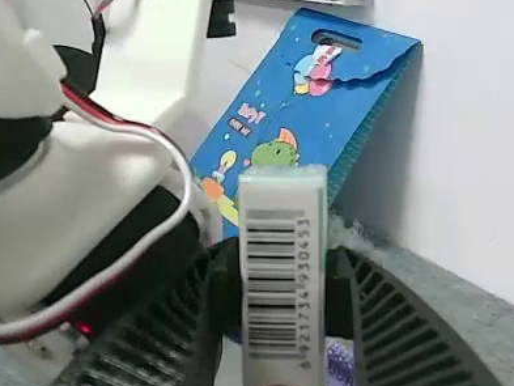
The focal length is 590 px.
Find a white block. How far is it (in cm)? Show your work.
Location: (281, 351)
Opposite edges: (242, 312), (325, 310)
Size in the image = √((325 − 242)² + (312 − 310)²) = 83 px
True size ≈ 1.7 cm
Distance = focal length × true size / size in the image = 590 × 1.7 / 83 = 12.1 cm
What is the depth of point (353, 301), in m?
0.107
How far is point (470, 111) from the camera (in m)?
0.529
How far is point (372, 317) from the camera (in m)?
0.103
